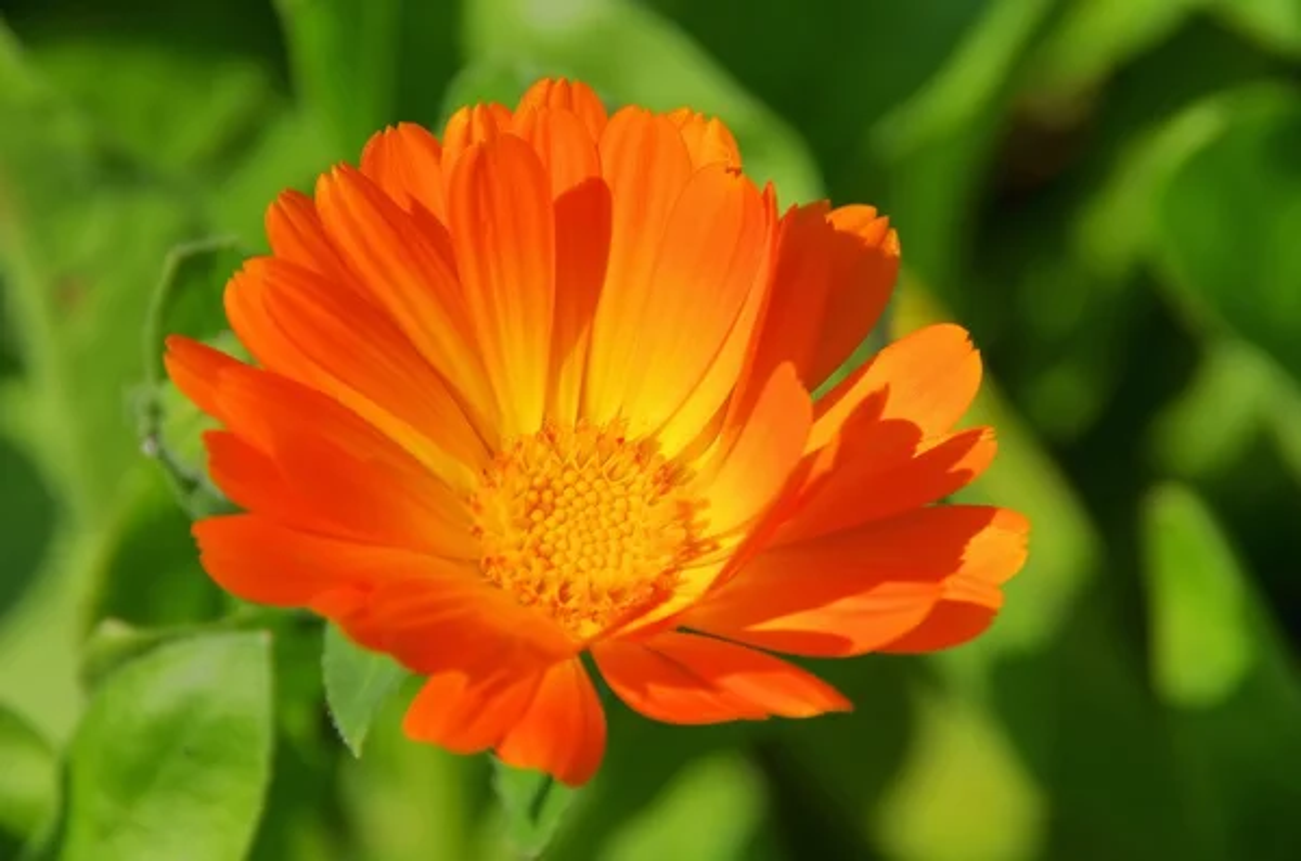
Does the yellow disc floret fall at a range of less than 300 mm from the camera? Yes
Please report the distance between the lens and the orange petal seen at (866, 580). Approximately 172 mm
pixel (937, 194) vs pixel (1191, 630), which is further away Pixel (937, 194)
In this picture, how far from the camera is pixel (428, 176)? Approximately 177 mm
Depth to pixel (1289, 152), please. Approximately 244 mm
